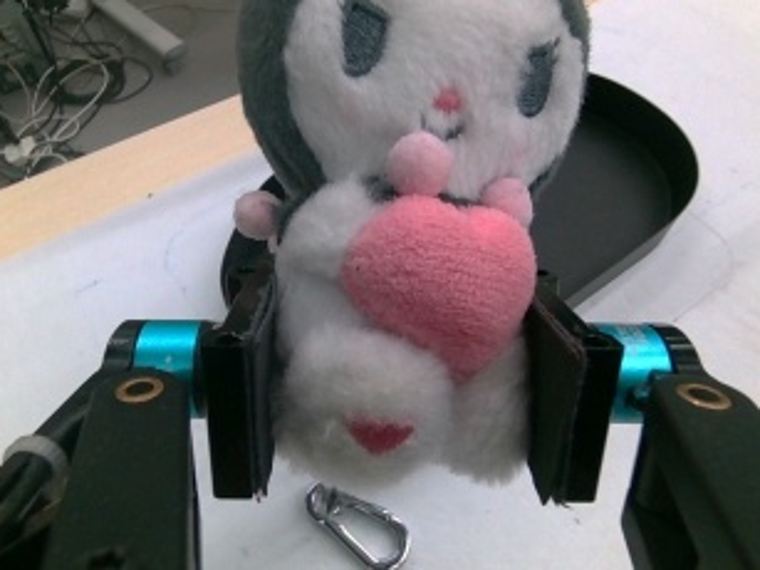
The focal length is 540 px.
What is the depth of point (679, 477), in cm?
5.9
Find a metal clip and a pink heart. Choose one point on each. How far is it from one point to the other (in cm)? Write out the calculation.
Metal clip: pixel (328, 501), depth ≈ 23.4 cm
Pink heart: pixel (436, 268), depth ≈ 6.0 cm
Gap in the image plane ≈ 10.1 cm
Depth gap = 23.4 - 6.0 = 17.4 cm
Straight-line distance = sqrt(gap in the image plane^2 + depth gap^2) = sqrt(10.1^2 + 17.4^2) = 20.1 cm
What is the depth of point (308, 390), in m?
0.074
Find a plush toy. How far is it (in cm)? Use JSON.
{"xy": [412, 73], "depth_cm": 6.6}
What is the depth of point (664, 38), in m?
0.433
